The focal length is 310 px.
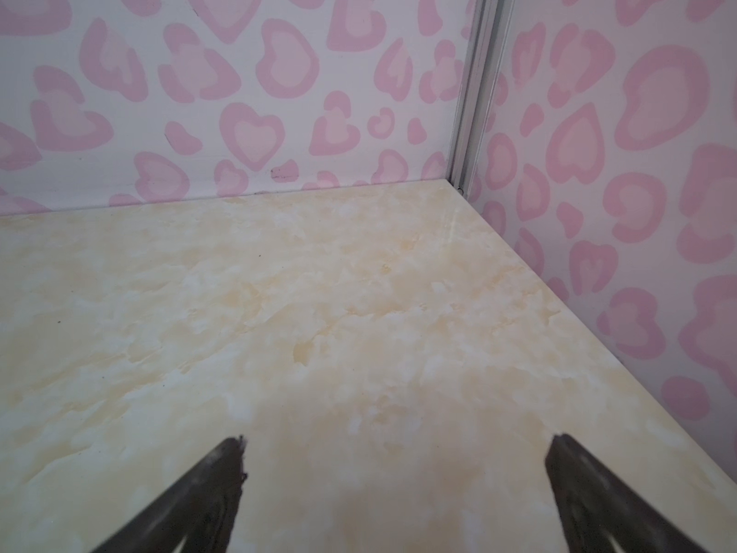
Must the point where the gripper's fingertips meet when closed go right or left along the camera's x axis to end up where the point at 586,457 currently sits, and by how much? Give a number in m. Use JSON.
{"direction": "right", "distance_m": 0.049}

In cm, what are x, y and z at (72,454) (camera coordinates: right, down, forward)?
(-16.5, 9.3, 18.9)

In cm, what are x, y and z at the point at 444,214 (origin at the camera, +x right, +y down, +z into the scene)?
(9.9, -7.4, 39.0)

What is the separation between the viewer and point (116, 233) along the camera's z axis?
1.114 feet

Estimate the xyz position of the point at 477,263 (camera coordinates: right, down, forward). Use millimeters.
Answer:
(117, -12, 318)

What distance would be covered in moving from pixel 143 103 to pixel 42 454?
12.81 inches

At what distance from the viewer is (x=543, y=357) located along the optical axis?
0.774 ft

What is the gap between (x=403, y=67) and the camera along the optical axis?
1.302ft

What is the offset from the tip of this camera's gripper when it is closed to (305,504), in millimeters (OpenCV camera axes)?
(-40, 64, 75)

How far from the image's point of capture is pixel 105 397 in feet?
0.700

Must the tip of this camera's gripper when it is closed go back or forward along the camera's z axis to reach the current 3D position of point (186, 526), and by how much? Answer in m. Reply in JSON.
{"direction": "back", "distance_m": 0.021}

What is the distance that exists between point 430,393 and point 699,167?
0.838 feet

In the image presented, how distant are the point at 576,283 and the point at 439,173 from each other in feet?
0.863

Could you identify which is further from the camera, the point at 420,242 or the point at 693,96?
the point at 420,242

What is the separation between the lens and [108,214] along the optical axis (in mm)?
363

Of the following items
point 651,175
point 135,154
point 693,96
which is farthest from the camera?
point 135,154

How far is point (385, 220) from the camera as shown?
1.228 ft

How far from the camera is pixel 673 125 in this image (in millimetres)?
223

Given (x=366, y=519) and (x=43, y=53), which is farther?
(x=43, y=53)

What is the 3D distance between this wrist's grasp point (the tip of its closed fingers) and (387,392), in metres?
0.124

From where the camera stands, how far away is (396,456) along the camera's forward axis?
0.185 metres

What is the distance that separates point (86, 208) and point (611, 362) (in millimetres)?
579

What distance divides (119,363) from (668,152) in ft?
1.441

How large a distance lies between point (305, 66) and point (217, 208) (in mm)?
187

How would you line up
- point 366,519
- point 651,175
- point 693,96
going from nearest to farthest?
1. point 366,519
2. point 693,96
3. point 651,175

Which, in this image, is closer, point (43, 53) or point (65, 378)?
point (65, 378)

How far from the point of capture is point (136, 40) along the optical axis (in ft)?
1.084
